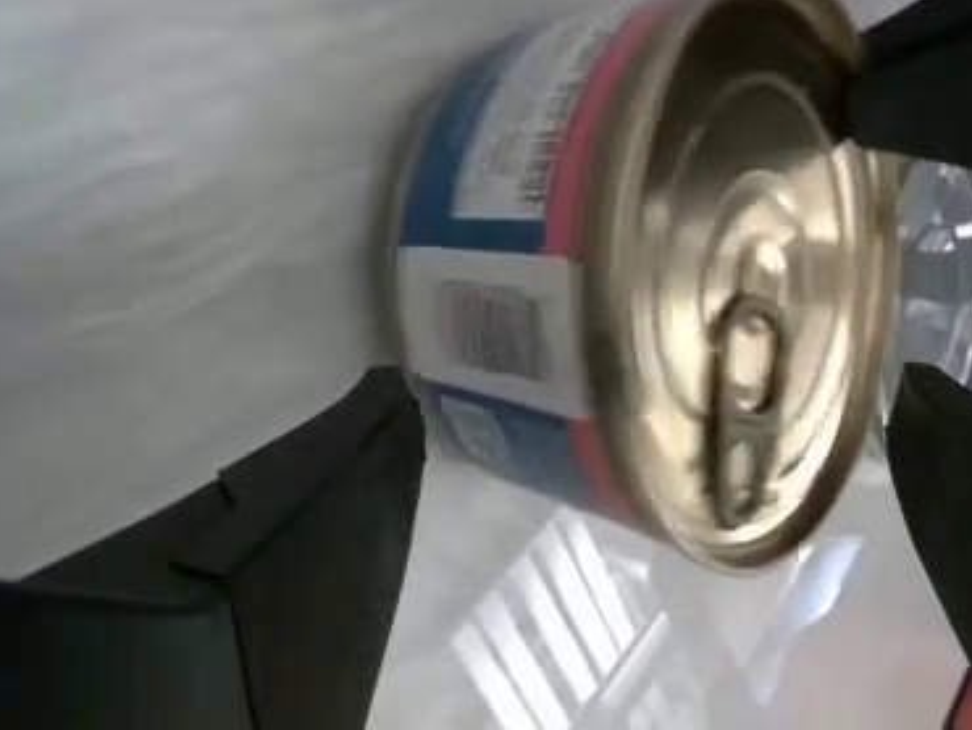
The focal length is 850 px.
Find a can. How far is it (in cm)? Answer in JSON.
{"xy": [647, 242], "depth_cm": 10.0}
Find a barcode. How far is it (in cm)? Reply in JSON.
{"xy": [489, 313], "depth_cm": 10.4}
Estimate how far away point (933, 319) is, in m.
0.209
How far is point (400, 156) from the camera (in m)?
0.125
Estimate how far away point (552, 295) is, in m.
0.097
